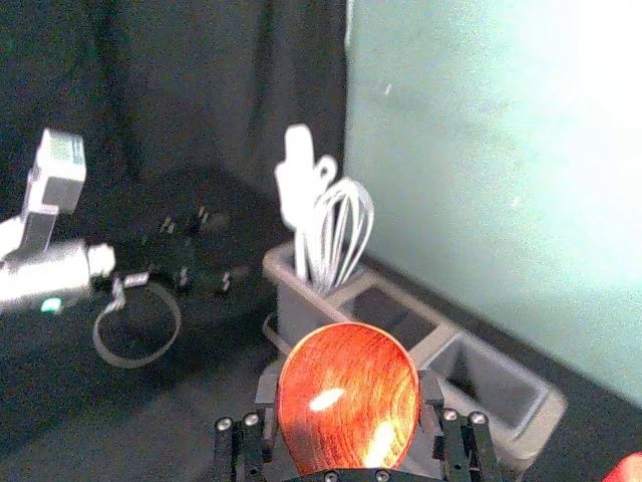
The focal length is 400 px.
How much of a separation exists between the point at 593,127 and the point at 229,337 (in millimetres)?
633

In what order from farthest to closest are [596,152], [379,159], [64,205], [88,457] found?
[379,159] → [596,152] → [88,457] → [64,205]

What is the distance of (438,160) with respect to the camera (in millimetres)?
827

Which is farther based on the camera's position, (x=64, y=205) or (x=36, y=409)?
(x=36, y=409)

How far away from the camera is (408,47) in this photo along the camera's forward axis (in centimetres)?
78.3

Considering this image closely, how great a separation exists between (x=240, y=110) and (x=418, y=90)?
383 millimetres

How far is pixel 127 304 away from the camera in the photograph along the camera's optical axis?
503 millimetres

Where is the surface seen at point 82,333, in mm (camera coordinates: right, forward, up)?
(-278, 459, -108)

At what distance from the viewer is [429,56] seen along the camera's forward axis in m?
0.760

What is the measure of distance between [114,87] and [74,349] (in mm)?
480

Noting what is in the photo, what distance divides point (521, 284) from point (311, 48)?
0.664 meters

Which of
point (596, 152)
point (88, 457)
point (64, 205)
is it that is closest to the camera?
point (64, 205)

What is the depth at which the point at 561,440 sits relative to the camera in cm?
39.4

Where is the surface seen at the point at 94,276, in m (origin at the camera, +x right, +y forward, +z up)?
(-0.213, 0.370, -0.033)

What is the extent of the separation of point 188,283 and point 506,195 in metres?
0.620

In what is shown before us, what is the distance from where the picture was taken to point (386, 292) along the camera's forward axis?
1.035 ft

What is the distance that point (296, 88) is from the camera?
0.894m

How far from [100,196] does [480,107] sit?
735 millimetres

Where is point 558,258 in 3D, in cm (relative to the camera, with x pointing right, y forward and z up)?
(44.2, 72.9, -3.1)

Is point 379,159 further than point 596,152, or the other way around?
point 379,159

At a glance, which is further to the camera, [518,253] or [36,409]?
[518,253]

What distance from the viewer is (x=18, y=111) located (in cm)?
62.3

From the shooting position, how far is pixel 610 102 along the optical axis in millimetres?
593
